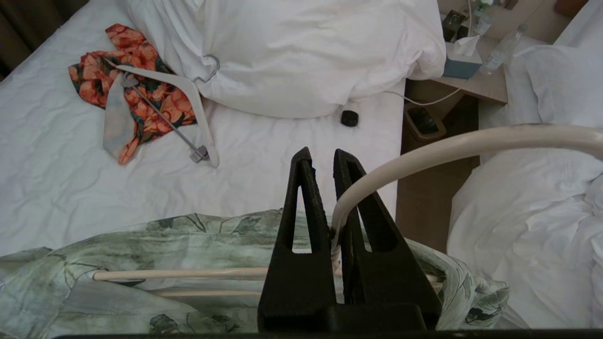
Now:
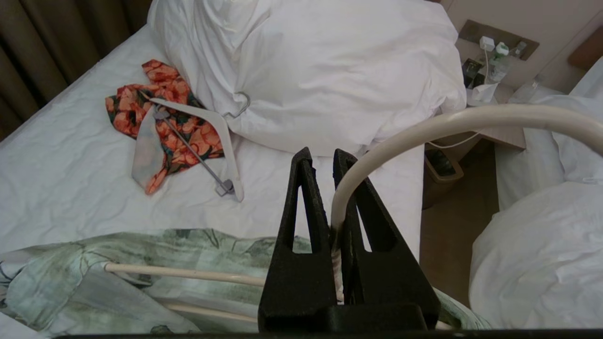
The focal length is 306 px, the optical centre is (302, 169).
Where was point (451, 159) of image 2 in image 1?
[434, 117]
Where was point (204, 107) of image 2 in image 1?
[173, 72]
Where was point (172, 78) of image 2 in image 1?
[138, 43]
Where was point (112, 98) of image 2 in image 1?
[75, 66]
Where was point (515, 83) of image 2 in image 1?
[498, 34]
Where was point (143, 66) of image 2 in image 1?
[106, 31]
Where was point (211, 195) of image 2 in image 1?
[186, 162]
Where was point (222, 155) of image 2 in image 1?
[195, 122]
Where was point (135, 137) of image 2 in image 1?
[104, 107]
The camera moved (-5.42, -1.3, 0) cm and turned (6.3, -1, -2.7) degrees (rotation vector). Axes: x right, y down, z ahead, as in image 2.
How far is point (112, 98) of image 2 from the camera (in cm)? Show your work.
Same point in image 1: (75, 66)
Lens distortion: small
With the camera's turn undone = (75, 66) rotated by (-6.3, 1, 2.7) degrees = (94, 93)
Disparity in x = 94 - 112 = -18 px
Pixels from centre = 94 - 302 = -208 px
Depth = (focal length * move right - pixels from centre * move ahead) / disparity = (306 * (-5.42) - (-208) * 0) / (-18) = (-1658.52 - 0) / (-18) = -1658.52 / (-18) = 92.1 cm
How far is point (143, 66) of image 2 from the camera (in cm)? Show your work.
Same point in image 1: (106, 31)
Lens distortion: small
With the camera's turn undone = (106, 31) rotated by (-6.3, 1, 2.7) degrees = (127, 63)
Disparity in x = 127 - 143 = -16 px
Pixels from centre = 127 - 302 = -175 px
Depth = (focal length * move right - pixels from centre * move ahead) / disparity = (306 * (-5.42) - (-175) * 0) / (-16) = (-1658.52 - 0) / (-16) = -1658.52 / (-16) = 103.7 cm
